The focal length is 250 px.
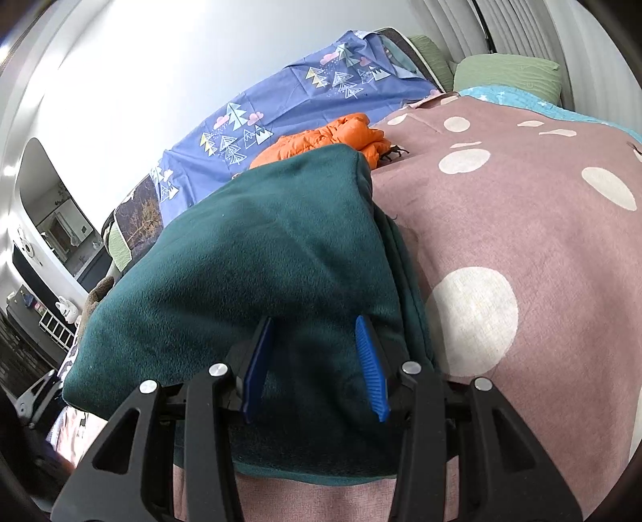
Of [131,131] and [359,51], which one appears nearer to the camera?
[359,51]

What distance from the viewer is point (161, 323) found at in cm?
9.8

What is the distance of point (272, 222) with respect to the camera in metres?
0.152

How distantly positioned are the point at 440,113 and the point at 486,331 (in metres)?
0.677

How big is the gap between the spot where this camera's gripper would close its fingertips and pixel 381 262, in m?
0.050

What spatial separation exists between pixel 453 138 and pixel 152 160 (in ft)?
5.032

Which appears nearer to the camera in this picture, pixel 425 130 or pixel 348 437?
pixel 348 437

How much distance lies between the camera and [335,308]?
0.122m

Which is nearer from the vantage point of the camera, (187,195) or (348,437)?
(348,437)

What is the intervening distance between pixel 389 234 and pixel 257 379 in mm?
121

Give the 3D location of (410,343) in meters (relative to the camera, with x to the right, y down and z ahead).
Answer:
(0.050, 0.043, 0.118)

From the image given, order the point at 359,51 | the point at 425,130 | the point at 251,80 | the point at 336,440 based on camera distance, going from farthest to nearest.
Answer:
the point at 251,80, the point at 359,51, the point at 425,130, the point at 336,440

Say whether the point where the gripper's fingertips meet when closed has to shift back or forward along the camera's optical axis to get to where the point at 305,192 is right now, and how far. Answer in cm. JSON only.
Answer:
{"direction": "forward", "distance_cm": 4.7}

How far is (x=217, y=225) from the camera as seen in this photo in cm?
14.5

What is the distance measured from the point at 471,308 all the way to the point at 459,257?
0.144 ft

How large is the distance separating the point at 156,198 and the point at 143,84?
0.762m

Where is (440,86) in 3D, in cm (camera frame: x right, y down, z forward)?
(61.0, -86.6, 87.3)

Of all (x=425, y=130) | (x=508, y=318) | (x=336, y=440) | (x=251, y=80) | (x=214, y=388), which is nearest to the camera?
(x=214, y=388)

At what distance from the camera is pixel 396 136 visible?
21.99 inches

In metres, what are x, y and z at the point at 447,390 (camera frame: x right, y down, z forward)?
(0.044, 0.043, 0.067)

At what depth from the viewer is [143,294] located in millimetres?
102

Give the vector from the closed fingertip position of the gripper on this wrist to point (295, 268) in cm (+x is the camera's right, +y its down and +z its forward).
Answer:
(-1.2, -3.3, 0.1)

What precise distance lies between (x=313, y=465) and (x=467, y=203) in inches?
8.96

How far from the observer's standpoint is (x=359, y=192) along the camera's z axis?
0.542 ft

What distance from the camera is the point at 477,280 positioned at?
0.141 meters

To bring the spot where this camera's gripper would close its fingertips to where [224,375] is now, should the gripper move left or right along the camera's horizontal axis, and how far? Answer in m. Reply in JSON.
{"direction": "left", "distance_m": 0.032}

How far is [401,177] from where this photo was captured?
0.280 m
